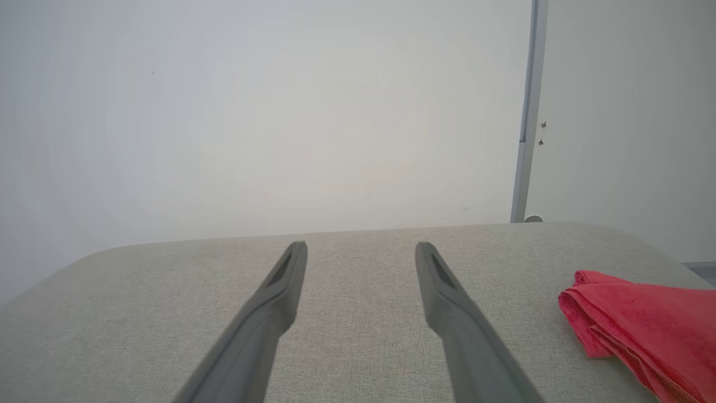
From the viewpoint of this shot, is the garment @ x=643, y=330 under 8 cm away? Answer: No.
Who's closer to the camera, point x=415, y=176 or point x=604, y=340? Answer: Point x=604, y=340.
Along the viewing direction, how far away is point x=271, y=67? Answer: ~52.9 cm.
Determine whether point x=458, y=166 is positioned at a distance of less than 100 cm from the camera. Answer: Yes.
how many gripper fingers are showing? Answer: there are two gripper fingers showing.
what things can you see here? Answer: folded cloth, grey surface, pale wall, gripper fingers
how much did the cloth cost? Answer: can't tell from the photo
